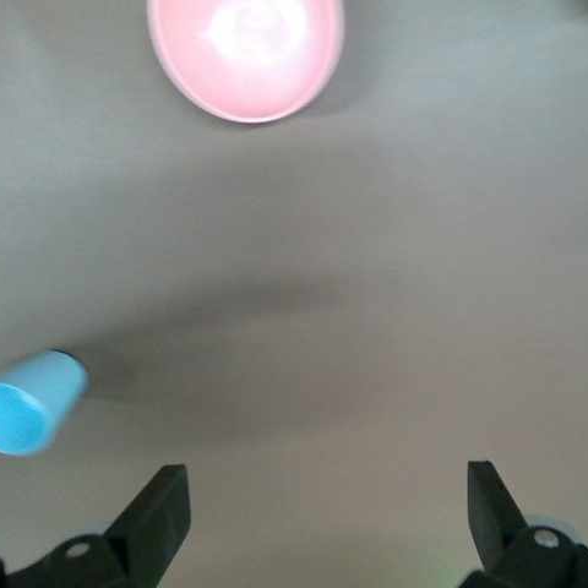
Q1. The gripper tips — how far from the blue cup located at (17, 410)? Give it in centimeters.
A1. 43.8 cm

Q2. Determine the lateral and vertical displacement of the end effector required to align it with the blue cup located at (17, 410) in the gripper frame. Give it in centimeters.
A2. 32.1 cm to the left / 8.5 cm down

